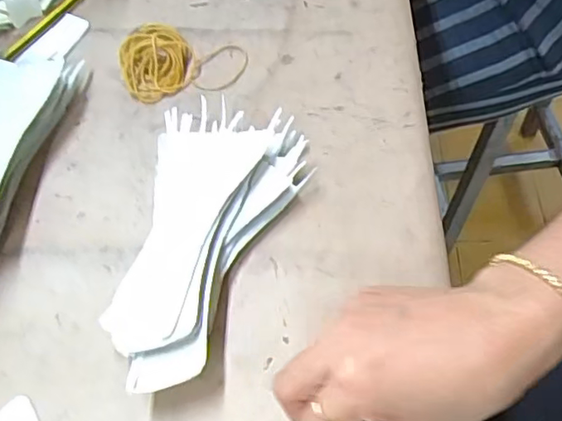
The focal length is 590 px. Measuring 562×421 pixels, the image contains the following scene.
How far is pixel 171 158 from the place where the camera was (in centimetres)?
40.8

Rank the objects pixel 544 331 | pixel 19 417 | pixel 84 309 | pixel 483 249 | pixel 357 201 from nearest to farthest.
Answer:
1. pixel 544 331
2. pixel 19 417
3. pixel 84 309
4. pixel 357 201
5. pixel 483 249

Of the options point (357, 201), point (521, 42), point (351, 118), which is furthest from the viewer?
point (521, 42)

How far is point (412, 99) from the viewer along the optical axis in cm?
45.8

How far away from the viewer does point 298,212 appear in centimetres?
40.3

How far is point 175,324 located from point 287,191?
11.9 centimetres

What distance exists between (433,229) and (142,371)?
20.4 cm

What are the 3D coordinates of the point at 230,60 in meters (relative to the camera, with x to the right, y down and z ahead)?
(-0.042, -0.123, 0.485)

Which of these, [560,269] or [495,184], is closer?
[560,269]

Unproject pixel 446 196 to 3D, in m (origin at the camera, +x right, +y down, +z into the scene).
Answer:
(0.346, -0.029, 1.232)

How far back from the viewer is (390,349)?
257 millimetres

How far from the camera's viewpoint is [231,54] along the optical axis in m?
0.487

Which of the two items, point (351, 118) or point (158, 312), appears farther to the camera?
point (351, 118)

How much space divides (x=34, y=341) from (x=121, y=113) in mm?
187

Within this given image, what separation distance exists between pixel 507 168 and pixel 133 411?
1067 mm

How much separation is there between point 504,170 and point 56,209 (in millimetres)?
1029

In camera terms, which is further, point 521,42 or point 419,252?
point 521,42

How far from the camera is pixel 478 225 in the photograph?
4.446ft

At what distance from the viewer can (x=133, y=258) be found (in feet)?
1.262

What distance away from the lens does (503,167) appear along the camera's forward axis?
4.010ft

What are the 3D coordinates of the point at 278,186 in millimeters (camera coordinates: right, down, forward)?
(-1, -17, 400)

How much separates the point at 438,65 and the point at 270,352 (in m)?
0.486

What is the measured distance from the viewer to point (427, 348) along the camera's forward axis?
256mm
